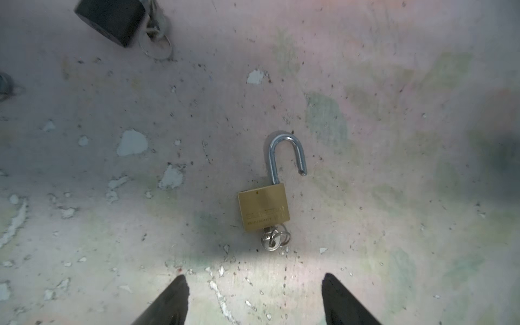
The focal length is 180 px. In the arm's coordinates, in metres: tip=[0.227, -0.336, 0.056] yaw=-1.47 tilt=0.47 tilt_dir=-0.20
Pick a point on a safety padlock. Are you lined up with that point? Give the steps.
Safety padlock: pixel (264, 209)
Spot straight below the gripper: (242, 247)
Error right in the picture ≈ 0.015 m
Error up in the picture ≈ 0.029 m
Picture right, in the arm's axes = (cos(yaw), sin(yaw)) = (cos(-1.47), sin(-1.47)) = (0.101, -0.995)
Picture up, in the arm's axes = (-sin(yaw), cos(yaw)) = (0.995, 0.101)
Move = error right · picture right + error up · picture up = 0.015 · (0.101, -0.995) + 0.029 · (0.995, 0.101) = (0.030, -0.012) m
New position = tip + move = (0.227, -0.336) + (0.030, -0.012) = (0.257, -0.348) m
Distance to move = √(0.030² + (-0.012)²) = 0.032 m
Lined up (within 0.02 m)? 0.032 ≥ 0.02, so no
